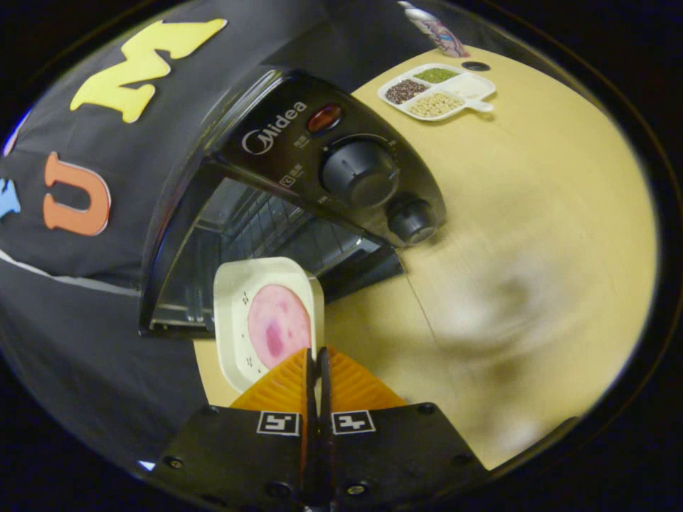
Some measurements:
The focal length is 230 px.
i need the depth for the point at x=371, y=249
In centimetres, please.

20.9 cm

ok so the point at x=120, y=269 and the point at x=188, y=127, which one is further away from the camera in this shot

The point at x=120, y=269

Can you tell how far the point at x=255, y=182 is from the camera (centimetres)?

9.6 cm

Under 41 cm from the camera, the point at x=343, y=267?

Yes

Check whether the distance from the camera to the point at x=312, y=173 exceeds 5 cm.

Yes

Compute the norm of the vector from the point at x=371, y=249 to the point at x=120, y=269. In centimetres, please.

65.5 cm

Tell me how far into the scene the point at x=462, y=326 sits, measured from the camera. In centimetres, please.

17.8 cm

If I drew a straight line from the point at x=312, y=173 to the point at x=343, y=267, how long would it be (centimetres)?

13.3 cm

